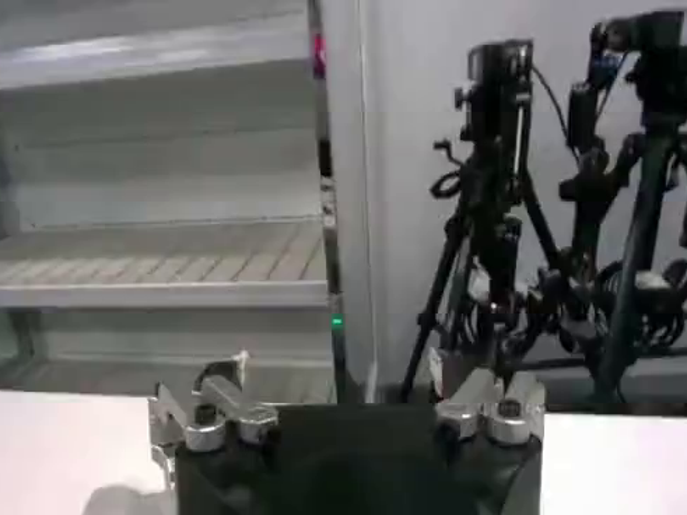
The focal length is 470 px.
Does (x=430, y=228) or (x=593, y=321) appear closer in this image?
(x=593, y=321)

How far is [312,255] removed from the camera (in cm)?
85.8

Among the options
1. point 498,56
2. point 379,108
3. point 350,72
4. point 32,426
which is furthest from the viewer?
point 379,108

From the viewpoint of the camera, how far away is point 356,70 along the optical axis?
0.977 metres

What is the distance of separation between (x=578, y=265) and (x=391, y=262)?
481mm

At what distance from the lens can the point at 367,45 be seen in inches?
42.03

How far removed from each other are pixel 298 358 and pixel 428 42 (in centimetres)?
81.6

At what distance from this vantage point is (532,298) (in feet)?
2.677

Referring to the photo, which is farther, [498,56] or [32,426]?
[498,56]

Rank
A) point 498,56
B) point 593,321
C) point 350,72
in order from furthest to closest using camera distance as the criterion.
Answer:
point 350,72 → point 593,321 → point 498,56

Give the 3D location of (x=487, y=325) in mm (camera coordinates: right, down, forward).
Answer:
(236, 111, 762)

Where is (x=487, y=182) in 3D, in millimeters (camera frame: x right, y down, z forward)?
(225, -116, 730)

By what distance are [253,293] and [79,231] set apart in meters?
0.657

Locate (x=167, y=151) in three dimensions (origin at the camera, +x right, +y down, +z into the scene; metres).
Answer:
(-0.410, -0.245, 1.068)

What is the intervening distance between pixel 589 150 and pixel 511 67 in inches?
8.23

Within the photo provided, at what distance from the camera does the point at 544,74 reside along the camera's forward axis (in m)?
1.071

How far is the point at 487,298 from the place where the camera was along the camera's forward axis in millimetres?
747

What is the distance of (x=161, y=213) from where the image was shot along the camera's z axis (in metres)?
1.120

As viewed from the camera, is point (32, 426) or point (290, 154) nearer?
point (32, 426)

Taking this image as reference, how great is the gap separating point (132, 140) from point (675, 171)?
1.087 metres

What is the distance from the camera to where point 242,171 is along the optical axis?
1060 millimetres

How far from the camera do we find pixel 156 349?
3.958ft

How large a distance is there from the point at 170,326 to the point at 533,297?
0.870 metres
